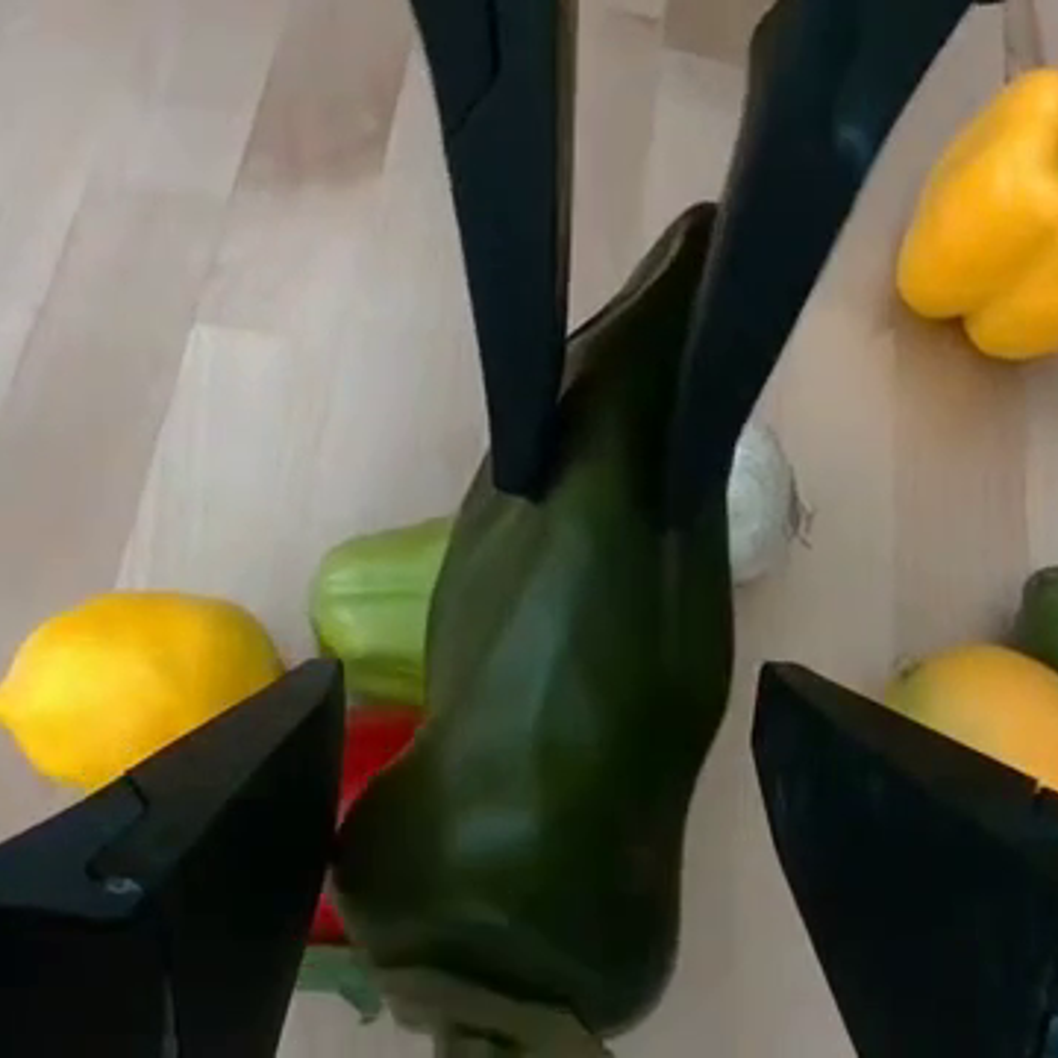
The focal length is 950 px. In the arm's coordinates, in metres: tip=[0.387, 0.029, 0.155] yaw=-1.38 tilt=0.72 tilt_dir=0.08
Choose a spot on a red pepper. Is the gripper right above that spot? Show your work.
Red pepper: pixel (380, 724)
Where the gripper would land: (557, 703)
Error right in the picture ≈ -0.021 m
Error up in the picture ≈ 0.018 m (measured parallel to the ground, though from here the point appears below the landing spot)
Picture right, in the arm's axes = (cos(yaw), sin(yaw)) = (cos(-1.38), sin(-1.38)) = (0.190, -0.982)
Picture up, in the arm's axes = (-sin(yaw), cos(yaw)) = (0.982, 0.190)
Move = error right × picture right + error up × picture up = -0.021 × (0.190, -0.982) + 0.018 × (0.982, 0.190) = (0.014, 0.024) m
Goal = tip + move = (0.387, 0.029) + (0.014, 0.024) = (0.401, 0.053) m
Distance to move = √(0.014² + 0.024²) = 0.028 m
Lined up (within 0.02 m)? 0.028 ≥ 0.02, so no
